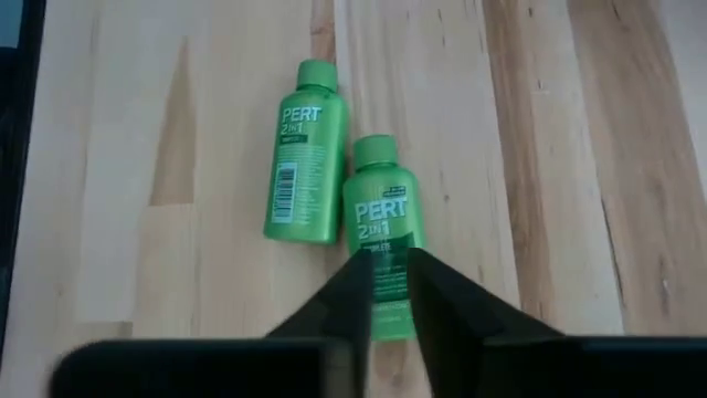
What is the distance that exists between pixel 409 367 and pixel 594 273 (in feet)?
0.328

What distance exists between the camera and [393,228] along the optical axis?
0.545ft

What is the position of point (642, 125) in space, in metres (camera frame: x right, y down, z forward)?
(0.140, -0.037, 0.177)

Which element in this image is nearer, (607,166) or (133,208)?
(607,166)

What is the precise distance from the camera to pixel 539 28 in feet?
0.640

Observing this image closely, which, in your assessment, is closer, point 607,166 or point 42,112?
point 607,166

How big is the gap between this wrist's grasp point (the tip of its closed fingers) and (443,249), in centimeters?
8.2

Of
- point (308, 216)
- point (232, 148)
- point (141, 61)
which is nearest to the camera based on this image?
point (308, 216)

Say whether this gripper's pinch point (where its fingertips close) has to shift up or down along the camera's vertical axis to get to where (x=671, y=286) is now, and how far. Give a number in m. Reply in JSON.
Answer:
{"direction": "down", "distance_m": 0.022}

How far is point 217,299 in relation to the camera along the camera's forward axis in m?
0.204

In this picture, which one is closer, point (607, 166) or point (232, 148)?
point (607, 166)

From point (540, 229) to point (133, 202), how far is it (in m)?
0.239

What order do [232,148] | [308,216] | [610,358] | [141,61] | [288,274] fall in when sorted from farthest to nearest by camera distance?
[141,61] → [232,148] → [288,274] → [308,216] → [610,358]

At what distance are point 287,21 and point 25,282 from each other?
9.41 inches

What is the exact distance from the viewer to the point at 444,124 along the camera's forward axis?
19.6cm

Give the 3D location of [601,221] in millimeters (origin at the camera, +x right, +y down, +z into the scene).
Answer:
(116, 11, 173)

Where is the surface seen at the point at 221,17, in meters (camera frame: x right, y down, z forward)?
(-0.094, -0.122, 0.238)

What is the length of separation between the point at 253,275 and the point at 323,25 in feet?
0.513

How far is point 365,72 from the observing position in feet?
0.692

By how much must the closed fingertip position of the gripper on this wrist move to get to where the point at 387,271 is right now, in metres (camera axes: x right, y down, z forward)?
(0.001, 0.014, 0.053)

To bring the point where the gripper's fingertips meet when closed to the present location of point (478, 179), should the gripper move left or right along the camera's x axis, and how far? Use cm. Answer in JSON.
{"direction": "right", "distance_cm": 5.1}

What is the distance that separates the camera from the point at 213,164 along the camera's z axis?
0.219 meters

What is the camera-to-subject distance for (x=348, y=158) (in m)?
0.202

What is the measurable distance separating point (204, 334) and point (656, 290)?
23.0 cm

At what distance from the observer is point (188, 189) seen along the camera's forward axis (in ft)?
0.721

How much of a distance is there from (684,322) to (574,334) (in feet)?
0.146

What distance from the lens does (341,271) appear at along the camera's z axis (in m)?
0.086
